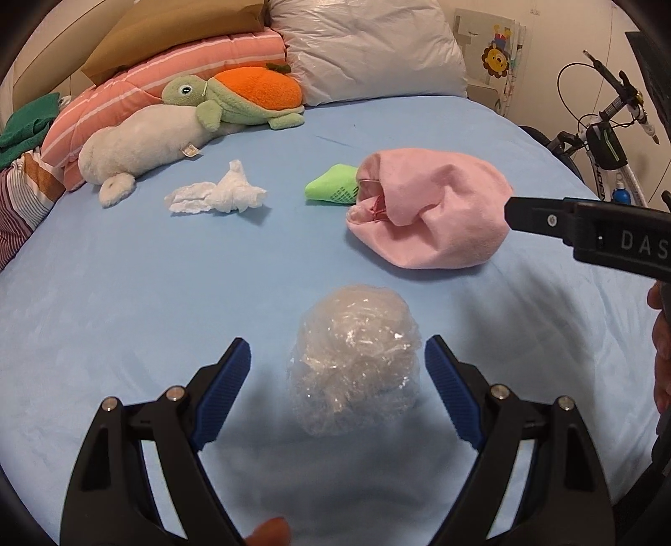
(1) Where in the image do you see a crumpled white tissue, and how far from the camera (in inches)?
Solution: (218, 195), 8.9 inches
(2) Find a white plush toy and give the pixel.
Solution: (141, 145)
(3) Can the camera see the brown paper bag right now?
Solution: no
